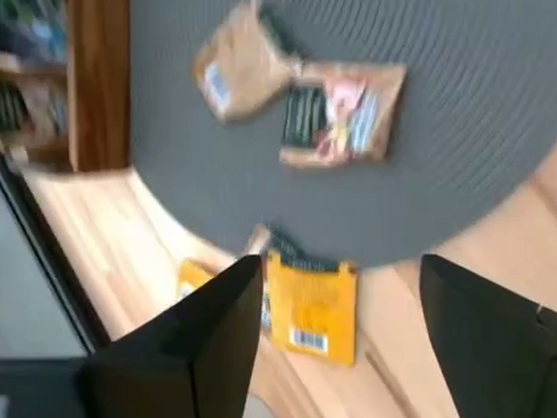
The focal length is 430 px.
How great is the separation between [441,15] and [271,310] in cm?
22.0

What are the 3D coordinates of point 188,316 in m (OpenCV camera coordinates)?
(-0.015, 0.018, 0.073)

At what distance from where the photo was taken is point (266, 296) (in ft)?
1.031

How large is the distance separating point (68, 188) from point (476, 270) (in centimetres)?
37.6

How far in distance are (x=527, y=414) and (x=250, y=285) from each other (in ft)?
0.174

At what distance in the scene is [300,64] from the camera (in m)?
0.272

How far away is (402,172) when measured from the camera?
0.250 m

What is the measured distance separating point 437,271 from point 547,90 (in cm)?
16.6

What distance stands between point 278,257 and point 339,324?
0.202 ft

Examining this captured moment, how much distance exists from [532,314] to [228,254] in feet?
0.904

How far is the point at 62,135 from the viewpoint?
373mm

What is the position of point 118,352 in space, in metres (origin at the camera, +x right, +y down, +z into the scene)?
(-0.022, 0.020, 0.062)

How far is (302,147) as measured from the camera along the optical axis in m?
0.276

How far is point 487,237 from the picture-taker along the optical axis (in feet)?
0.759

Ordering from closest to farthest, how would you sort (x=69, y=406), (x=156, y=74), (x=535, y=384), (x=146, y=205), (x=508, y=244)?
(x=69, y=406)
(x=535, y=384)
(x=508, y=244)
(x=156, y=74)
(x=146, y=205)

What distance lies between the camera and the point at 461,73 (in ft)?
0.735

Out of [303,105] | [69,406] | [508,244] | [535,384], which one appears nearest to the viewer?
[69,406]

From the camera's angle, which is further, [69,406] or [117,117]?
[117,117]

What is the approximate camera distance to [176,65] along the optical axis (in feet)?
1.084

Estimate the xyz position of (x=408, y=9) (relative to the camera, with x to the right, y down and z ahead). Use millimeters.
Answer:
(73, -112, 234)

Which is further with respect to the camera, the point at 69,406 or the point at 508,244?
the point at 508,244

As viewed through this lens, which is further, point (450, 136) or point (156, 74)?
point (156, 74)

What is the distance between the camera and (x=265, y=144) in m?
0.299
